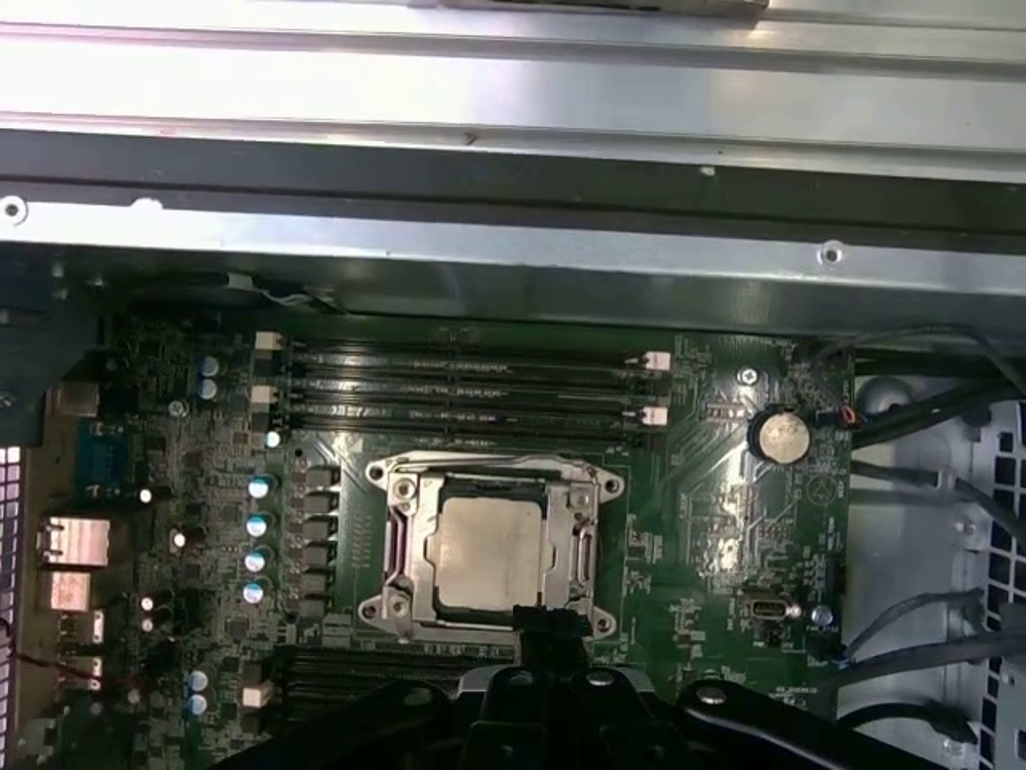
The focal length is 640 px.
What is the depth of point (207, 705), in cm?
25.6
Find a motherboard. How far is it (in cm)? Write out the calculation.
Location: (315, 512)
Endpoints: (40, 535), (843, 553)
Size in the image = sqrt((843 - 40)**2 + (553 - 535)**2) = 803 px
Physical size ~ 30.9 cm
Depth = focal length * physical size / size in the image = 640 * 30.9 / 803 = 24.6 cm
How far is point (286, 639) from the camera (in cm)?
25.8
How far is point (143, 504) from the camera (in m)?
0.255
